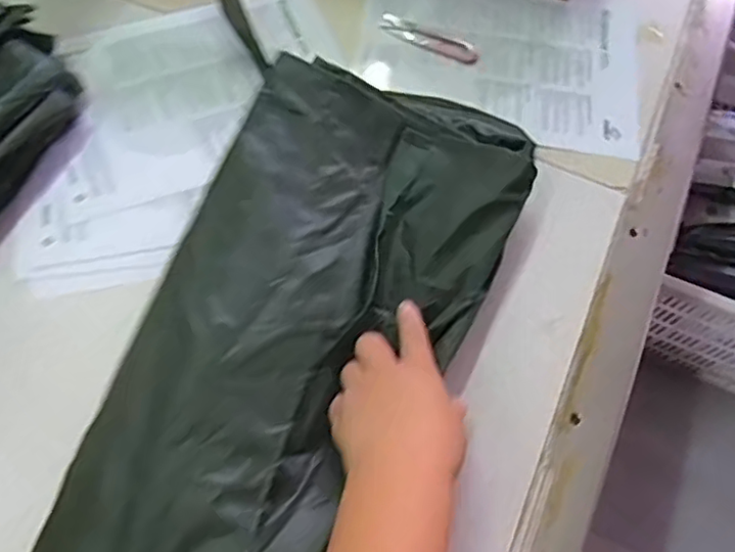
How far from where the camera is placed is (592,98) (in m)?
0.632

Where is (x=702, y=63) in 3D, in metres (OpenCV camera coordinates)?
(0.346, -0.219, 0.657)

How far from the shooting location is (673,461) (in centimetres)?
148.1

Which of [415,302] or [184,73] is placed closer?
[415,302]

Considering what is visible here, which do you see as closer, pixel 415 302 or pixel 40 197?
pixel 415 302

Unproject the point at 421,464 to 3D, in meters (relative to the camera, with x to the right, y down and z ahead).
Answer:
(0.029, 0.101, 0.344)

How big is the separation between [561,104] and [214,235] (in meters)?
0.373

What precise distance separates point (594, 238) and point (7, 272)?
1.639 ft

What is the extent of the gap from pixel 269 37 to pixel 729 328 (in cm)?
101.1

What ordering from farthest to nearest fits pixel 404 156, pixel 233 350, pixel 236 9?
pixel 236 9, pixel 404 156, pixel 233 350

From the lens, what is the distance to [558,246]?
1.844 feet

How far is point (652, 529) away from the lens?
4.772 feet

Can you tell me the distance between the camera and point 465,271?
0.493m

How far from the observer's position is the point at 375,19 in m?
0.667

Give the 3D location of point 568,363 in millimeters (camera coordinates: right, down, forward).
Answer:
(162, 70, 513)

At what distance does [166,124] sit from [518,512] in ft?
1.483

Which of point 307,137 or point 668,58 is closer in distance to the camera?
point 307,137

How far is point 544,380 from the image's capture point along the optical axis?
509 millimetres

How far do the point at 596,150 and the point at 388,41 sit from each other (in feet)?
0.773

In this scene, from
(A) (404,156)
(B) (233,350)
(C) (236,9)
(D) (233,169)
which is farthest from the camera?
(C) (236,9)

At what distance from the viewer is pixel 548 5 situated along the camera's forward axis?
2.272ft

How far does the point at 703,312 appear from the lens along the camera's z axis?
3.872 feet

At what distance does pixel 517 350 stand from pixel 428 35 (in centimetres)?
34.4
